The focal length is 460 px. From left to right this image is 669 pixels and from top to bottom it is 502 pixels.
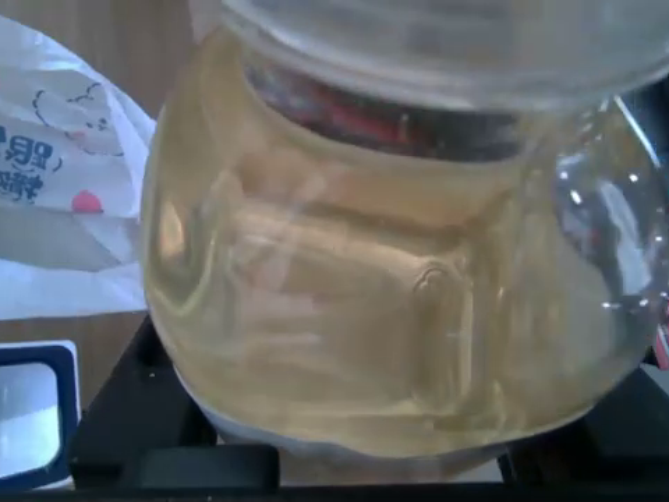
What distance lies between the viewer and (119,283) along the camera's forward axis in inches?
13.04

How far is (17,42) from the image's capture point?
1.093 feet

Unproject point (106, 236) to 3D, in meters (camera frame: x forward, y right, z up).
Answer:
(0.393, -0.202, 0.013)

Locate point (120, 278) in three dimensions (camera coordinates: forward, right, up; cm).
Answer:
(33.5, -16.1, -2.0)

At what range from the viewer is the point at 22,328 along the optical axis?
32.5 cm

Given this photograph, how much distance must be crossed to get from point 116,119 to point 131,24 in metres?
0.243

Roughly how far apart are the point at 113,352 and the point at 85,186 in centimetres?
15.1

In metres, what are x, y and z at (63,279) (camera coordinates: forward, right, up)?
(0.297, -0.183, -0.019)

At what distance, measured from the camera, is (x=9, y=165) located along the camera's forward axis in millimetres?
349

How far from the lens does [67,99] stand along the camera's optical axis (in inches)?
14.25

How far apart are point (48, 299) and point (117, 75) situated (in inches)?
12.56

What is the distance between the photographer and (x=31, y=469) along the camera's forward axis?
0.851ft

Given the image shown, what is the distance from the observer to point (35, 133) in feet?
1.177

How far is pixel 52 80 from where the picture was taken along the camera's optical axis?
0.352 metres

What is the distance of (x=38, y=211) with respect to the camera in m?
0.363
